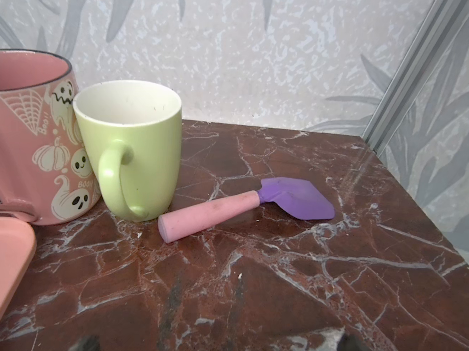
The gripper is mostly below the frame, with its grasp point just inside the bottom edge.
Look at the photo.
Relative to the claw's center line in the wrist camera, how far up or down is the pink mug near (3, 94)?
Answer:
Up by 0.080 m
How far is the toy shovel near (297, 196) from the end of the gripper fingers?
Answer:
0.195 m
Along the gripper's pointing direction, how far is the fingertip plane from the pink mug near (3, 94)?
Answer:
0.100 m
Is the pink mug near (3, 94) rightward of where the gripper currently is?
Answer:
No
